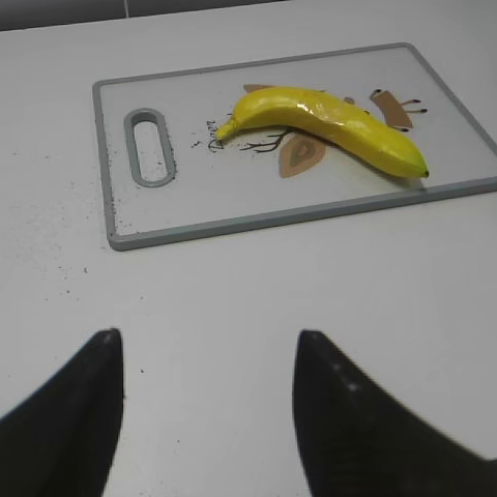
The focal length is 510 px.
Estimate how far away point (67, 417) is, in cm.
8.0
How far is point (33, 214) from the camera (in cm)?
44.7
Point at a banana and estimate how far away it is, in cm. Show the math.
Position in the image: (326, 118)
Endpoints: (234, 109), (416, 146)
Span in the image = √((416 − 234)² + (146 − 109)²) = 186 px
True span ≈ 16.4 cm
Distance from the camera = focal length × true span ÷ span in the image = 510 × 16.4 ÷ 186 = 45.0 cm
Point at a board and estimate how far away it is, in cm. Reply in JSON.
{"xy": [177, 229], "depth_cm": 41.8}
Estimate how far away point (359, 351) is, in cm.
35.2
